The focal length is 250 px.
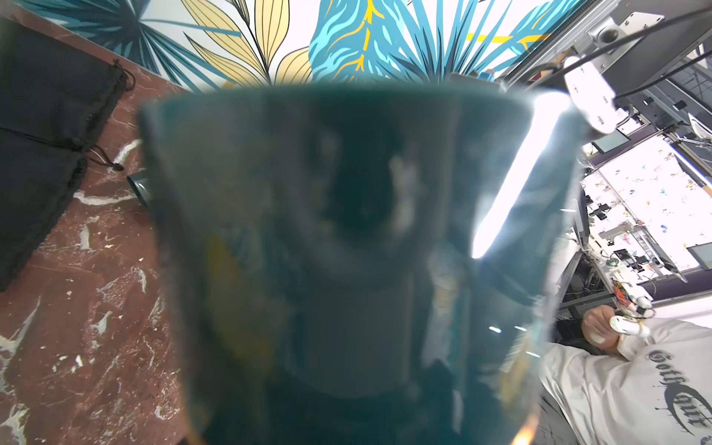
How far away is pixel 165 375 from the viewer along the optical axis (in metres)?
0.32

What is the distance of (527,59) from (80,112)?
0.88 meters

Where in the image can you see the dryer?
(347, 231)

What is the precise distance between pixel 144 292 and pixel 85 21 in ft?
1.79

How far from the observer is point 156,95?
49.6cm

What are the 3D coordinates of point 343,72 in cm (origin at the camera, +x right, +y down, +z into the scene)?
(-2.7, -33.3, 59.4)

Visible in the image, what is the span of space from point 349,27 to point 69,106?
0.49m

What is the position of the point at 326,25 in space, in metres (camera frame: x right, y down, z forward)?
(-0.059, -0.382, 0.517)

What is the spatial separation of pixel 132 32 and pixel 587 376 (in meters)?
1.53

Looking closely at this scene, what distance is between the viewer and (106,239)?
13.71 inches

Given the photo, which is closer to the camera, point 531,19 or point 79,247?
point 79,247

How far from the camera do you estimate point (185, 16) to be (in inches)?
19.45

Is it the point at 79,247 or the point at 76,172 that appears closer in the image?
the point at 79,247

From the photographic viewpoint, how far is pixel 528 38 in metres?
0.56

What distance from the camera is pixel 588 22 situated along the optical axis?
20.68 inches

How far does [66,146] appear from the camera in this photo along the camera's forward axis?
35.5 centimetres

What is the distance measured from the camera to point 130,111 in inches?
17.74

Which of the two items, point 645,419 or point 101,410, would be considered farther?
point 645,419
